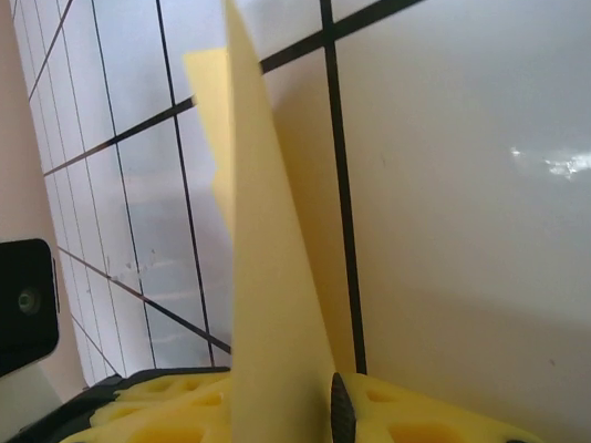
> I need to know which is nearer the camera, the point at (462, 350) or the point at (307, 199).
The point at (462, 350).
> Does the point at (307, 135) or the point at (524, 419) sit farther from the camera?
The point at (307, 135).
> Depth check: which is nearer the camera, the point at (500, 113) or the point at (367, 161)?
The point at (500, 113).
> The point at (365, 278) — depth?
105 mm.
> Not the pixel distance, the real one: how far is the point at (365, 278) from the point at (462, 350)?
28 mm.
